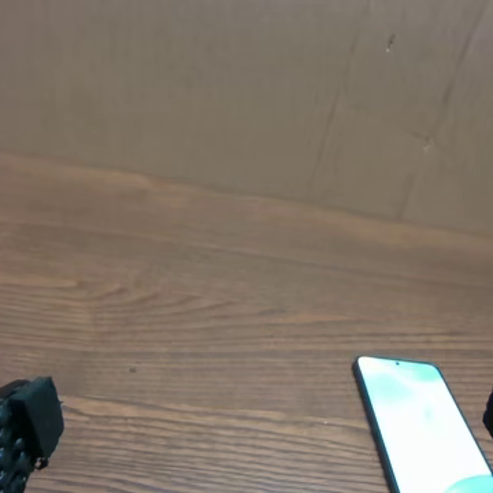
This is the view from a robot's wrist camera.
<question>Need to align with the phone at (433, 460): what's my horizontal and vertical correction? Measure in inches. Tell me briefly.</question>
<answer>4.6 inches right and 7.2 inches down, roughly.</answer>
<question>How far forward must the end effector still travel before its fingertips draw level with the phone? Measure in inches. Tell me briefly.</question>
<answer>About 5.1 inches along the axis.</answer>
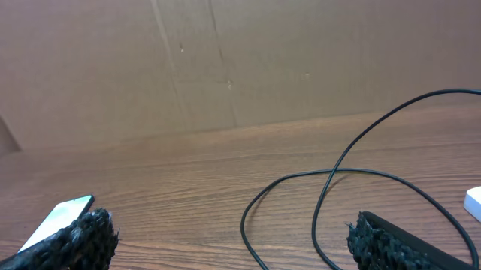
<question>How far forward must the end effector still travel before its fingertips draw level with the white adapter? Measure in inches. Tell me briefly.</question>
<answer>About 6.1 inches along the axis.</answer>
